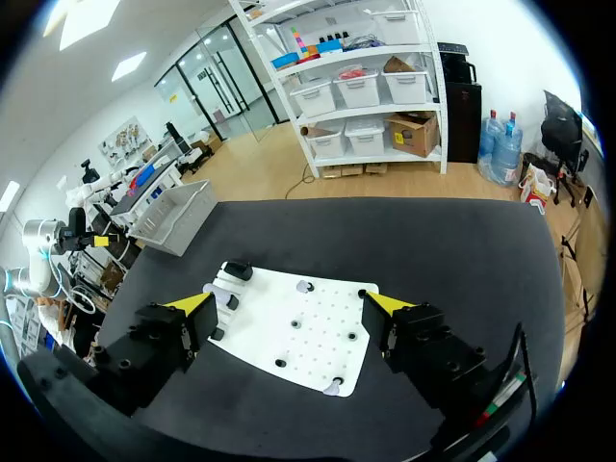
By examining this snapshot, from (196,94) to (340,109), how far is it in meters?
3.740

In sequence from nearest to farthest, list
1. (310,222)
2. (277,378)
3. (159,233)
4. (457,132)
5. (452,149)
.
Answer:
(277,378)
(310,222)
(159,233)
(457,132)
(452,149)

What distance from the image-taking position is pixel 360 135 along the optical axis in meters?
1.369

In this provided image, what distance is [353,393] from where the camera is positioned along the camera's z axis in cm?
17.4

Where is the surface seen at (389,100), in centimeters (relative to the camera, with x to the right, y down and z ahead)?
(65.1, -86.8, 112.2)

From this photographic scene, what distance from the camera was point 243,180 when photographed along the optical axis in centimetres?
235.3

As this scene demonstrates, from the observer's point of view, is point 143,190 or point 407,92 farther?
point 143,190

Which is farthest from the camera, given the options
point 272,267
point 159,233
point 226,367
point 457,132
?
point 457,132

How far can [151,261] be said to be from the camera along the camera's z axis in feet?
1.761

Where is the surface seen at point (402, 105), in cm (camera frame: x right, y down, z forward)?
(70.3, -78.7, 103.9)

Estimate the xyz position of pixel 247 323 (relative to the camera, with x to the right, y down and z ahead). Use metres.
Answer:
(-0.075, 0.155, 0.286)

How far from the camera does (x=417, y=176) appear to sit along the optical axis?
1379 mm

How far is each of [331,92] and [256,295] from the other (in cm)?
137.3

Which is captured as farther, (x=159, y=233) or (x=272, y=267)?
(x=159, y=233)

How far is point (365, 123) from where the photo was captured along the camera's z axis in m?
1.391

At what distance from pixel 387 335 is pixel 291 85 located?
2.121 meters

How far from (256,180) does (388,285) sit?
2.147m

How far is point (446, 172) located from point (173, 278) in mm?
1828

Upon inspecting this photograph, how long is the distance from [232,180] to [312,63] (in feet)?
5.871

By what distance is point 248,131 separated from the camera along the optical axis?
3.715 m

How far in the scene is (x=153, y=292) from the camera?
0.434m

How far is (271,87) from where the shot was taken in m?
2.949

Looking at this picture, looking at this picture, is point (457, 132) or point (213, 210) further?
point (457, 132)
